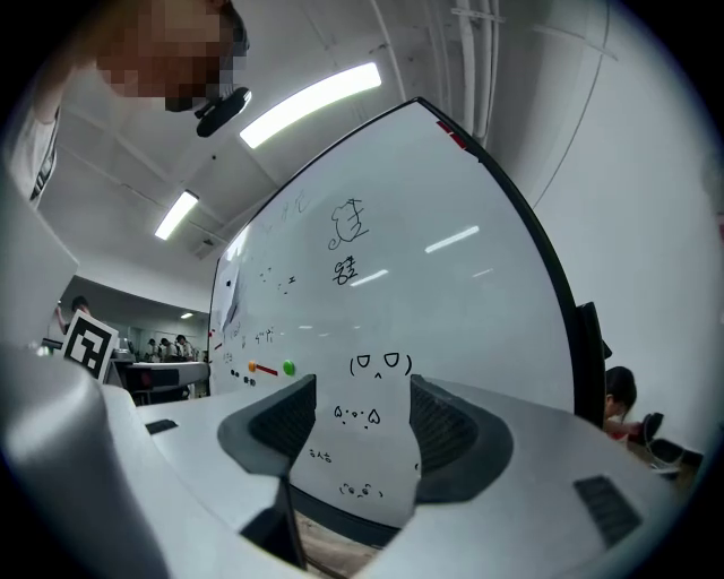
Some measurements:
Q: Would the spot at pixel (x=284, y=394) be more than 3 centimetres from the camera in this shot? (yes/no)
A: yes
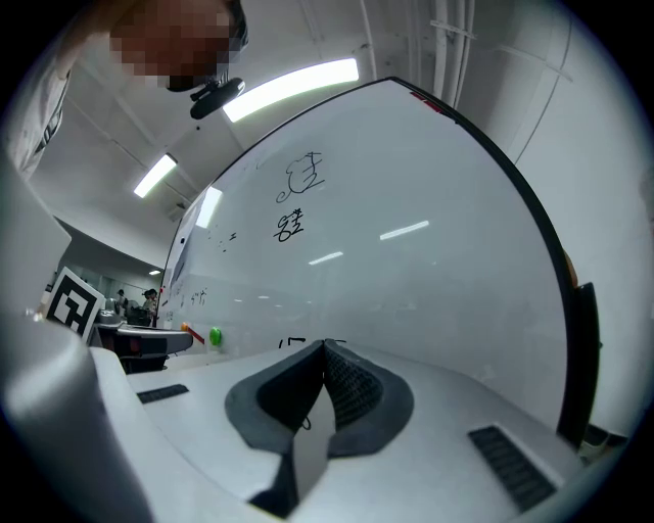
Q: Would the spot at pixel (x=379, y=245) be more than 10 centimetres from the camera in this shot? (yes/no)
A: yes
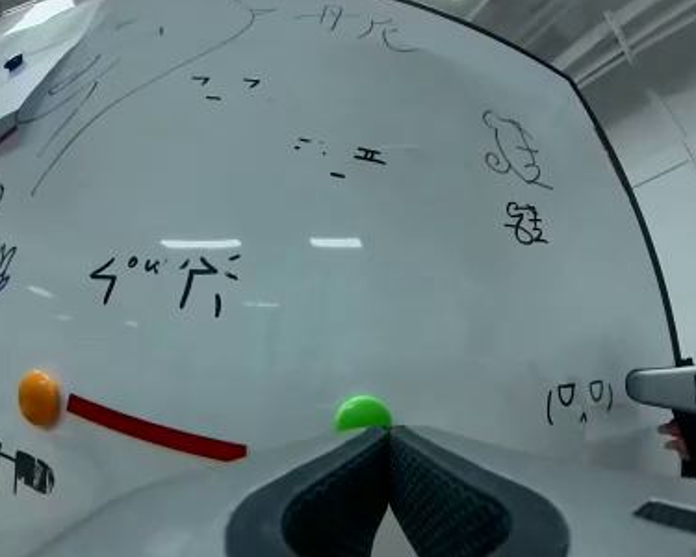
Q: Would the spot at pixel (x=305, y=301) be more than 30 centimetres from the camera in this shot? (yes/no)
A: no
